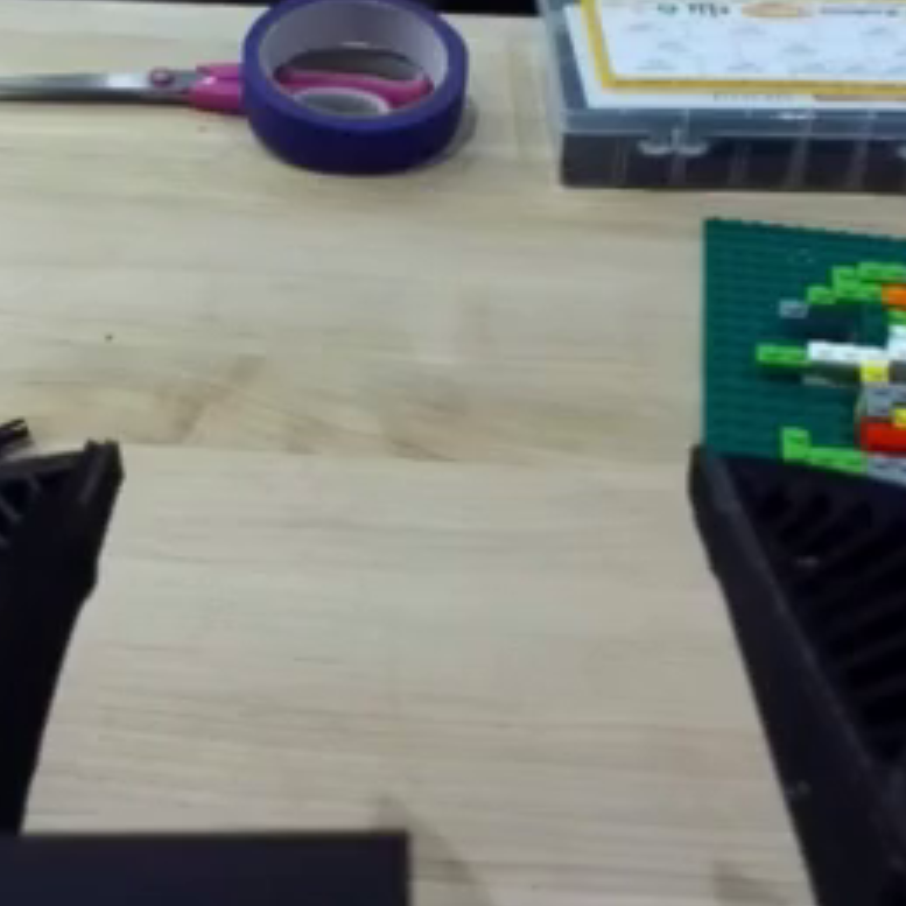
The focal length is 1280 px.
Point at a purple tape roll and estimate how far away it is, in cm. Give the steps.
Position in the image: (327, 141)
Endpoints: (246, 82), (466, 82)
Span in the image = 466 − 246 = 220 px
Actual span ≈ 9.1 cm
Distance from the camera = focal length × actual span ÷ span in the image = 1280 × 9.1 ÷ 220 = 52.9 cm
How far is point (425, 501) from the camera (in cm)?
38.8
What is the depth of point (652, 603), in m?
0.360
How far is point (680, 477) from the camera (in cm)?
39.7
